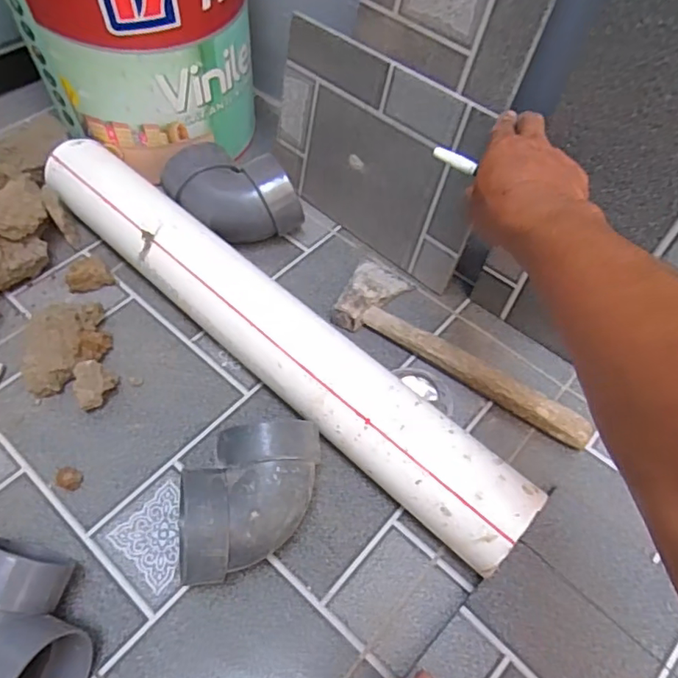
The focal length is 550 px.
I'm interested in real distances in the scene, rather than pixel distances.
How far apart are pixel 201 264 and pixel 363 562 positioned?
0.339 meters

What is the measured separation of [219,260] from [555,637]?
0.472 meters

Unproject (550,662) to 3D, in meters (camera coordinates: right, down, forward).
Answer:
(0.174, 0.267, 0.450)

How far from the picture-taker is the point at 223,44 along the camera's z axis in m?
0.675

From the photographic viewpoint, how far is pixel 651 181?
1.576ft

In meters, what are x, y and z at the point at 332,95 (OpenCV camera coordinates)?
(-0.008, -0.291, 0.658)

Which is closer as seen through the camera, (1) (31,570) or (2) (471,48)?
(1) (31,570)

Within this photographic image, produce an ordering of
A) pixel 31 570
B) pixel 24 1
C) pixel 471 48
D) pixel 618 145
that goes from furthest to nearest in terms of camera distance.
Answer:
pixel 24 1 → pixel 471 48 → pixel 618 145 → pixel 31 570

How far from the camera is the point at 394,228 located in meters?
0.678

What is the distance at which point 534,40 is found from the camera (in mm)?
494

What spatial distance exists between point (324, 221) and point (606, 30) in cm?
38.8

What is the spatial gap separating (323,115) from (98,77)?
265 mm

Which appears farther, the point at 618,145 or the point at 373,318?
the point at 373,318

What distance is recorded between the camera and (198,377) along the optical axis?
60.2cm

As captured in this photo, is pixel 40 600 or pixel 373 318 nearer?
pixel 40 600

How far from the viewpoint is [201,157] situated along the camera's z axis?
673 millimetres

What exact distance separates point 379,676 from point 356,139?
55.8 centimetres

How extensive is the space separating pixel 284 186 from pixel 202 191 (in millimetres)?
102

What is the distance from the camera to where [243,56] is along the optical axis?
73.1cm

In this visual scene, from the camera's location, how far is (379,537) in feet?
1.670

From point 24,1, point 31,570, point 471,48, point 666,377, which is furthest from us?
point 24,1

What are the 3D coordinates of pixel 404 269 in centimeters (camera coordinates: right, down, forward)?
(8.3, -8.7, 69.0)

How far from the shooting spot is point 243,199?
661mm
